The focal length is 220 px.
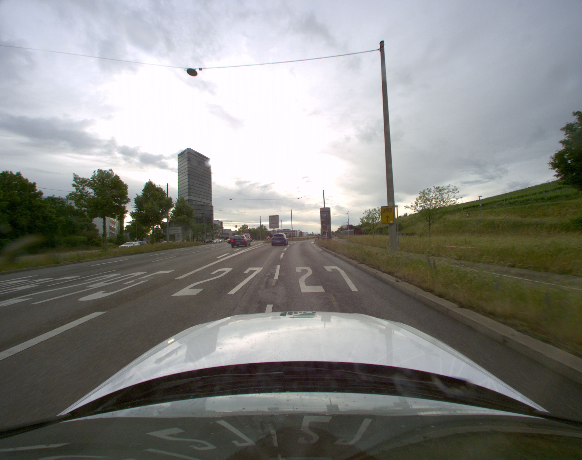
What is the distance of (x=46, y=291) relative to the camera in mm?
6629

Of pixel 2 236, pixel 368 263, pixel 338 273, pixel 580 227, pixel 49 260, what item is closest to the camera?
pixel 338 273

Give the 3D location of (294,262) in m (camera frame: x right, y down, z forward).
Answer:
(-0.05, 1.68, 10.93)

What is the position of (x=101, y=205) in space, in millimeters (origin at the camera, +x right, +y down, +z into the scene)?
(-17946, -2101, 20181)

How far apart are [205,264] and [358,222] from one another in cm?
2771

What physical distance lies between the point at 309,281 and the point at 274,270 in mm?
2418

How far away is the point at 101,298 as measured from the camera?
5.48 m

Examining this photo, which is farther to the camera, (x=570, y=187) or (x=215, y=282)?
(x=570, y=187)

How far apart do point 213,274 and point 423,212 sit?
778 inches

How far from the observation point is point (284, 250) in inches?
728

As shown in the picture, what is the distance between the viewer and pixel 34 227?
1457 inches

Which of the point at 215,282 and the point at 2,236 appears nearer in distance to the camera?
the point at 215,282

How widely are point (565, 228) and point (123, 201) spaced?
43.8m

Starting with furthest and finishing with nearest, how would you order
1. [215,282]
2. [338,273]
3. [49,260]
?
[49,260] → [338,273] → [215,282]

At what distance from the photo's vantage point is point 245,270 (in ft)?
29.1

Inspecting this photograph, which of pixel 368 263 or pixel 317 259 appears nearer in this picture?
pixel 368 263

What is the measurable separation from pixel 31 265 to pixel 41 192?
38.7 meters

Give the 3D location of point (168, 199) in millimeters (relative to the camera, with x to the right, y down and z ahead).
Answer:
(-18947, -4243, 32476)

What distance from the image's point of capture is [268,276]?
7.57 m

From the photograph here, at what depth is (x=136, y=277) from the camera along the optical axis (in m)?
8.08

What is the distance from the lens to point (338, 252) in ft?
44.8

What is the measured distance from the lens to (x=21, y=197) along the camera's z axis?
1430 inches

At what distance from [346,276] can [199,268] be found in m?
6.44
